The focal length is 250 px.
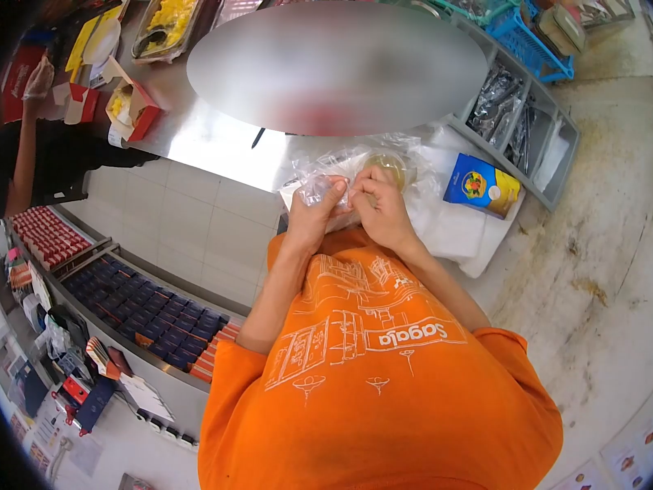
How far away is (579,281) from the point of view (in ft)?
1.14

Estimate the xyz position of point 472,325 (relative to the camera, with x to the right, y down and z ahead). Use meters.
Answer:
(0.222, 0.125, 0.322)

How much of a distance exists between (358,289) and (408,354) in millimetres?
118

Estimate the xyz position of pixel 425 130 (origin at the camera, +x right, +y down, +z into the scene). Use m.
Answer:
(0.222, -0.262, 0.492)

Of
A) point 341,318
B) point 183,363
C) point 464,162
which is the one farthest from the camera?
point 183,363

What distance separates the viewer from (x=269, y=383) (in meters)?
0.21

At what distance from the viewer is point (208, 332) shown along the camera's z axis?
1293mm

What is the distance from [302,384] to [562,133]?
0.81 m

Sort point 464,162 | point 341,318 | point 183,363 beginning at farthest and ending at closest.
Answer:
point 183,363 > point 464,162 > point 341,318

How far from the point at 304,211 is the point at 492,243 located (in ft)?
1.64

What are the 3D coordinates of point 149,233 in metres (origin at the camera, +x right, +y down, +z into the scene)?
(-1.323, -0.076, 1.516)

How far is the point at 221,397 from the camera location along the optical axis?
0.814 ft

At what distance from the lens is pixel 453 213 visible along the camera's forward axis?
522mm

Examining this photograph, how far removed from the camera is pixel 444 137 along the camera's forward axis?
1.532 ft

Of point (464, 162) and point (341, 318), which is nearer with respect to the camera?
point (341, 318)

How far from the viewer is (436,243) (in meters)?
0.54

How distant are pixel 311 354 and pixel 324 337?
2.3cm

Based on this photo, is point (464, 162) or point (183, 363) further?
point (183, 363)

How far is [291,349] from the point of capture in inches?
9.65

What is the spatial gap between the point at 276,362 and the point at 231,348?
12.3 centimetres

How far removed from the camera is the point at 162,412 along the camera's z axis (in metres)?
1.02

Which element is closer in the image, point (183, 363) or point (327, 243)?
point (327, 243)

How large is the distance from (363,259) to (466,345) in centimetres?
19.4
